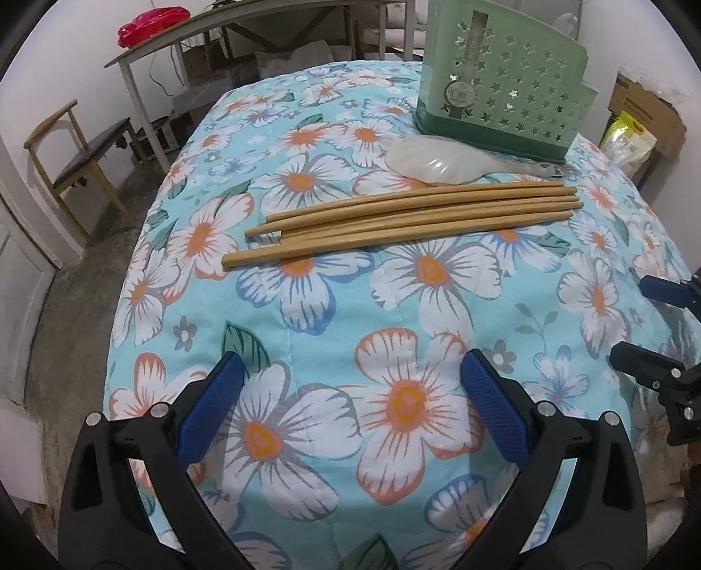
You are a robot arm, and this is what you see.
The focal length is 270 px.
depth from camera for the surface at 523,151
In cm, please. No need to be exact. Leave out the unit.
20
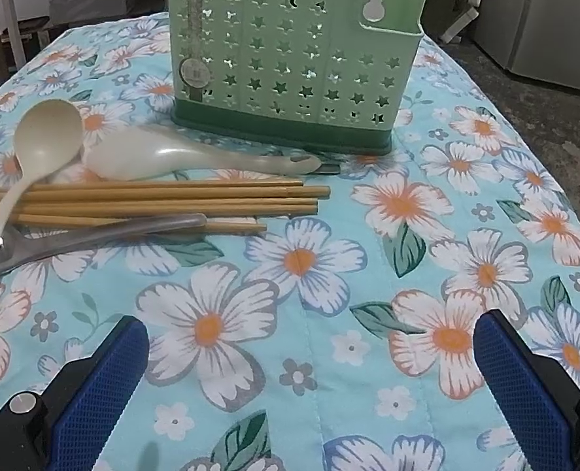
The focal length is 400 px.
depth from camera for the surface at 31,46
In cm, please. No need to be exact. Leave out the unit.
141
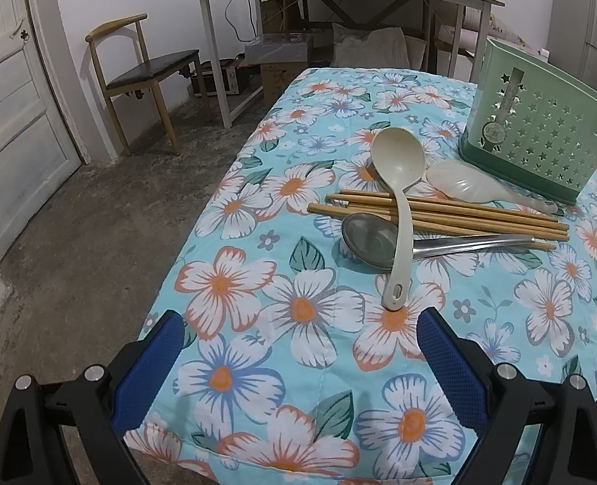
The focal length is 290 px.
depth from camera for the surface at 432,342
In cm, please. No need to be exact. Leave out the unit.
10
